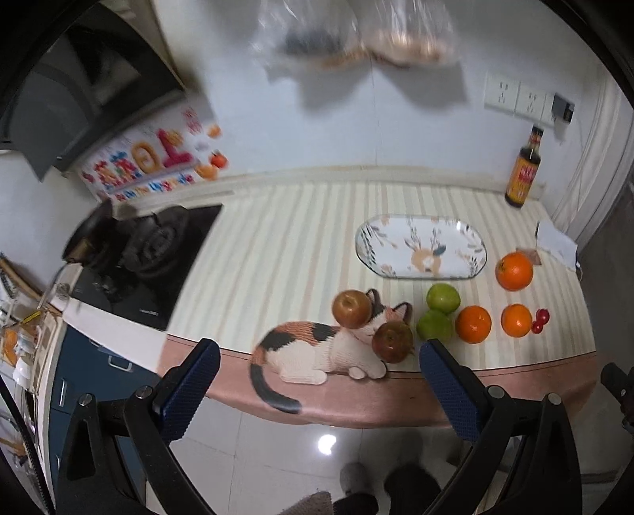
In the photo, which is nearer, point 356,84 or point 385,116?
point 356,84

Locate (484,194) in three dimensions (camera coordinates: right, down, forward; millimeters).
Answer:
(458, -208, 538)

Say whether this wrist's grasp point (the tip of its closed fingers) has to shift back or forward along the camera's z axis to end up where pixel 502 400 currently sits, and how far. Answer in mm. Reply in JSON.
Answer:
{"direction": "back", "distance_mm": 72}

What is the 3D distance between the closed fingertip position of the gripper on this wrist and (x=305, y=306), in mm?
312

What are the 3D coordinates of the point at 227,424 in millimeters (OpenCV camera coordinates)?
(-459, 783, 986)

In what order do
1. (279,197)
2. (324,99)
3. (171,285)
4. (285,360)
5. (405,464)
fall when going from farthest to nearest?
(405,464), (279,197), (171,285), (324,99), (285,360)

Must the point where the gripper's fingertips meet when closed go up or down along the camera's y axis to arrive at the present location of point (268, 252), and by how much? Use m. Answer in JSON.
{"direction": "up", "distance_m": 0.071}

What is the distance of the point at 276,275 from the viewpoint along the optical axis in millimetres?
488

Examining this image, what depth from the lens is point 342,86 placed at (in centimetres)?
41.2

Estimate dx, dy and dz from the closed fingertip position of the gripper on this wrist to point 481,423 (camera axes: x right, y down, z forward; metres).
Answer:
(0.055, 0.017, -0.074)

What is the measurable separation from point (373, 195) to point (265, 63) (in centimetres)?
41.3

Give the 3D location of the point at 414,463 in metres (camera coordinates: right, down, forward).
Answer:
(0.423, 0.859, 0.758)

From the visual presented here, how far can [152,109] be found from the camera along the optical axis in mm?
371

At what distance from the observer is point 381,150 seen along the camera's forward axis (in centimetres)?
53.9

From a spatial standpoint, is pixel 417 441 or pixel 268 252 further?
pixel 417 441

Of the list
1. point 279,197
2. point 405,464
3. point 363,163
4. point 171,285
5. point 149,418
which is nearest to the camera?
point 149,418

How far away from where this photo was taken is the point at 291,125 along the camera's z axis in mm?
514

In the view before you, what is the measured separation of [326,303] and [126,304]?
1.794ft

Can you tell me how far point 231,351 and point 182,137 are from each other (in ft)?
1.946

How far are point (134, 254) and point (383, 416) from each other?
73.2 centimetres

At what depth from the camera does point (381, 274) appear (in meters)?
0.425

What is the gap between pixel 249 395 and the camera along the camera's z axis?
0.357 m

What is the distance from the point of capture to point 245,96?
0.447m

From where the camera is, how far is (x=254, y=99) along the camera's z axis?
17.84 inches

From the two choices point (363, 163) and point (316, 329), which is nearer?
point (316, 329)

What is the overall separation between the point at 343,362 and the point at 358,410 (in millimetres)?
83

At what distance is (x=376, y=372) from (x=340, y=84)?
22.09 inches
